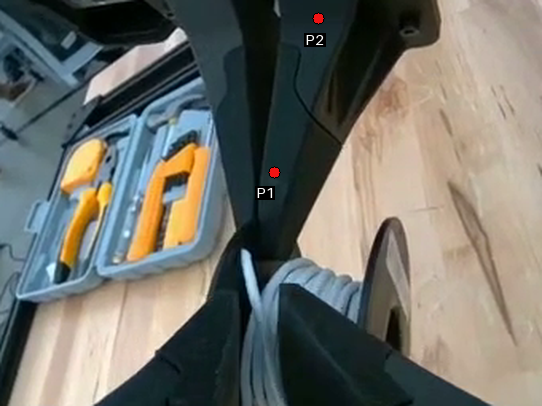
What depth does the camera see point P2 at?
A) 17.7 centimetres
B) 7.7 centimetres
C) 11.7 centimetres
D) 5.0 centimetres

C

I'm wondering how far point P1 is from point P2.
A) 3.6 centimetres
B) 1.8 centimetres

A

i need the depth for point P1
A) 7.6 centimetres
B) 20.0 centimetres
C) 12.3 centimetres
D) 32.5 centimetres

C

